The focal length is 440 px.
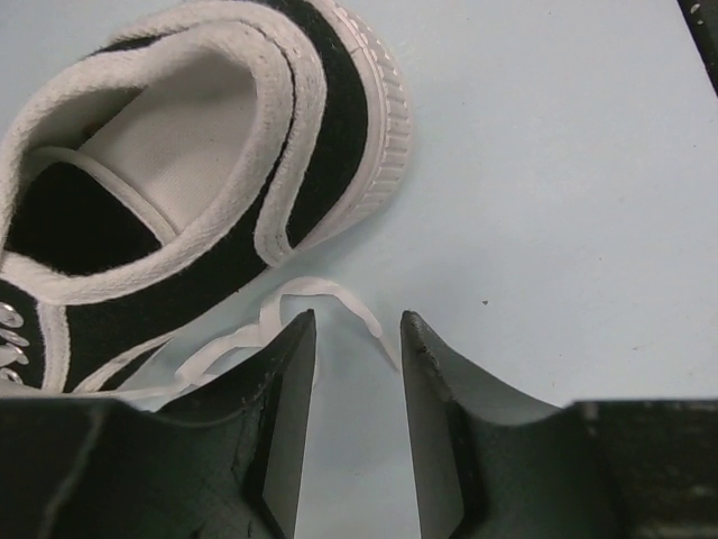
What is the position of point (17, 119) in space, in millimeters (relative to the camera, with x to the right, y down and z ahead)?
(-80, -35, 100)

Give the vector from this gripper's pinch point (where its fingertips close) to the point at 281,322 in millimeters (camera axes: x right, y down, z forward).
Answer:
(-33, 3, 36)

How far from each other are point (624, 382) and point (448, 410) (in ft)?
0.439

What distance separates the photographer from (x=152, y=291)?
109 mm

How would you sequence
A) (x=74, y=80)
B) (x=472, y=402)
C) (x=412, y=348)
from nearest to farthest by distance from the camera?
(x=472, y=402) → (x=74, y=80) → (x=412, y=348)

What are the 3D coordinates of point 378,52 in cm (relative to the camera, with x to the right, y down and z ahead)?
(0.4, -6.1, 12.1)

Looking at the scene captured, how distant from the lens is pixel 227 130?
134mm

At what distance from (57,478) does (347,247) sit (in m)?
0.146

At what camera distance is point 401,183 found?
0.166m

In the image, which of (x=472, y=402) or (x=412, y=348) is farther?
(x=412, y=348)

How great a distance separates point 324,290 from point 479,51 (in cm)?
10.5

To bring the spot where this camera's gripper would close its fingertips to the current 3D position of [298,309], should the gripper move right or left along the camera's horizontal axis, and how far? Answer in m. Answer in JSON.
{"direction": "left", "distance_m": 0.025}

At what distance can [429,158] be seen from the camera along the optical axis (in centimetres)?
16.2

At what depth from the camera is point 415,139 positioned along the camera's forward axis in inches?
6.34

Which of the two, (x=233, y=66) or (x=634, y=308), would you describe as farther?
(x=634, y=308)

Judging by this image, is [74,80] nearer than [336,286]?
Yes

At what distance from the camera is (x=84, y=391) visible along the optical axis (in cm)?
14.2

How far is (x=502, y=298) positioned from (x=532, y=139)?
0.060 metres

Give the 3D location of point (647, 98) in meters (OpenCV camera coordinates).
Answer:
(0.097, -0.059, 0.147)

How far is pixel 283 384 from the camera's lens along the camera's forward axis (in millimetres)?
90

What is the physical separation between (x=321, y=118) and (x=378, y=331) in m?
0.108

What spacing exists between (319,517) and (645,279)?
6.98 inches

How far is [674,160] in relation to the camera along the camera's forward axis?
0.151 meters

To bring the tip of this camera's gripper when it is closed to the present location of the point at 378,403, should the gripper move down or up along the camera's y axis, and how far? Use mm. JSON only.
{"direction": "down", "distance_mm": 39}

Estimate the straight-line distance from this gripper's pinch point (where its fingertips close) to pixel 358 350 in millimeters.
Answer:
39

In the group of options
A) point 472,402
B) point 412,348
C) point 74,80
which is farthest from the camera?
point 412,348

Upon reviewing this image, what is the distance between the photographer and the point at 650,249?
15.9cm
